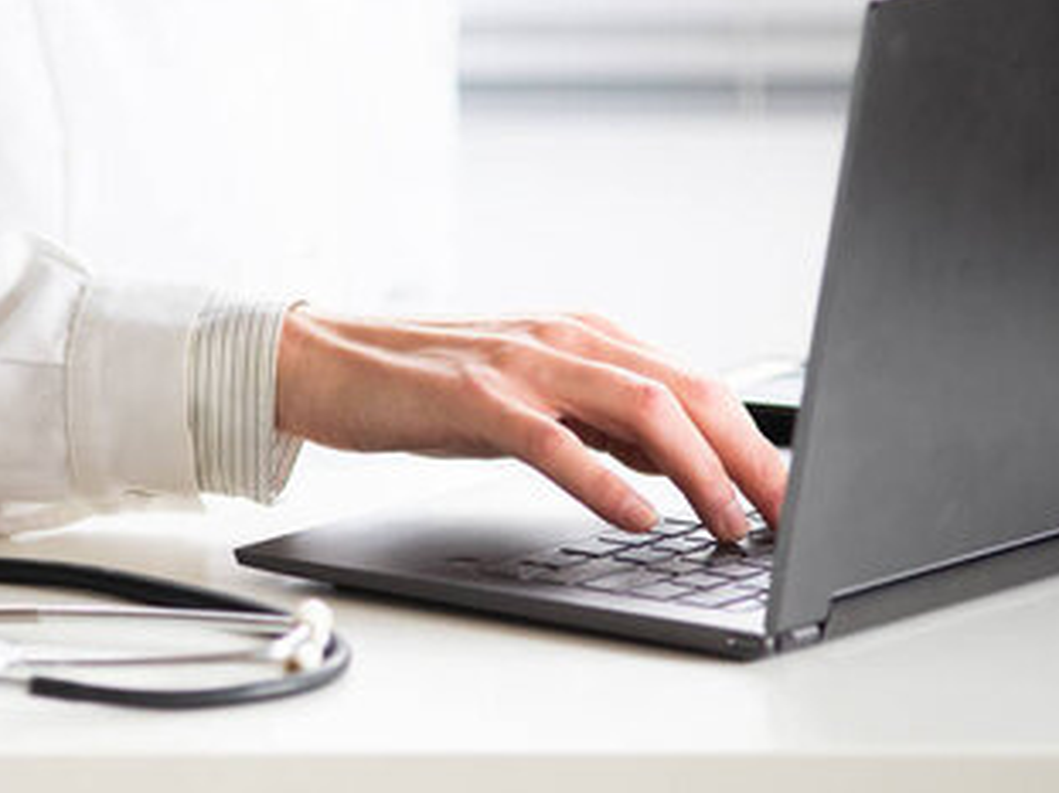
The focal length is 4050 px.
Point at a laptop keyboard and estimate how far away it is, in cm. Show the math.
Location: (665, 566)
Opposite edges: (515, 563), (767, 570)
Size in the image = sqrt((767 - 515)^2 + (570 - 563)^2) = 252 px
Real size: about 8.5 cm
Depth = focal length * real size / size in the image = 4050 * 8.5 / 252 = 136.6 cm
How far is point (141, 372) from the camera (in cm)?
144.8
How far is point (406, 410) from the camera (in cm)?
141.1
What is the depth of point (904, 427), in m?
1.265
